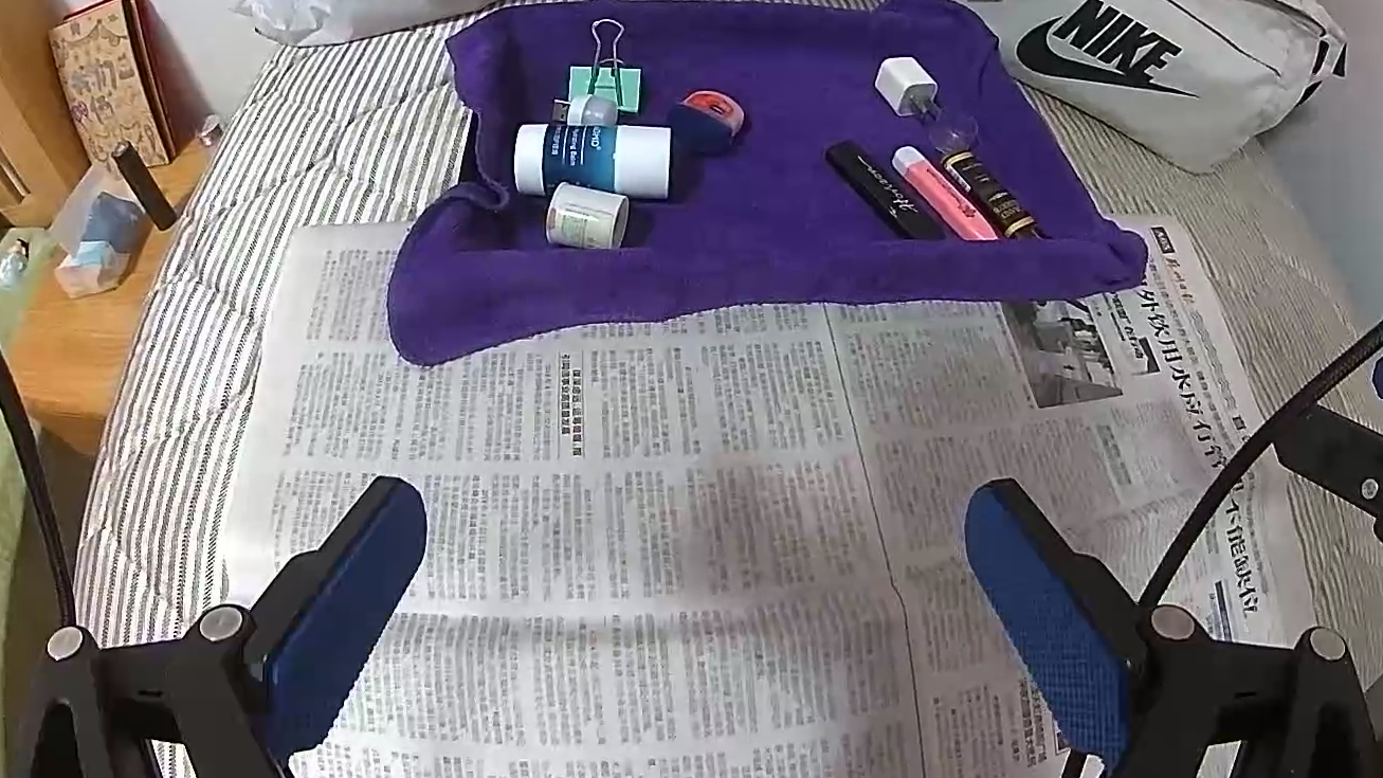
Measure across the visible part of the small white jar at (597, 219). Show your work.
Actual size ≈ 3.7 cm
Edges: (546, 212), (626, 224)
Apparent size = √((626 − 546)² + (224 − 212)²) = 81 px
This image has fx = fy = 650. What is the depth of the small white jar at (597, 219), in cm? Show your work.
Distance = focal length × actual size / apparent size = 650 × 3.7 / 81 = 29.7 cm
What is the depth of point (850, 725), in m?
0.193
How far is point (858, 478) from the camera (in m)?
0.254
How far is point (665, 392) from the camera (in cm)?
27.3
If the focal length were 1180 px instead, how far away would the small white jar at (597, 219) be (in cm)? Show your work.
Distance = focal length × actual size / apparent size = 1180 × 3.7 / 81 = 53.9 cm
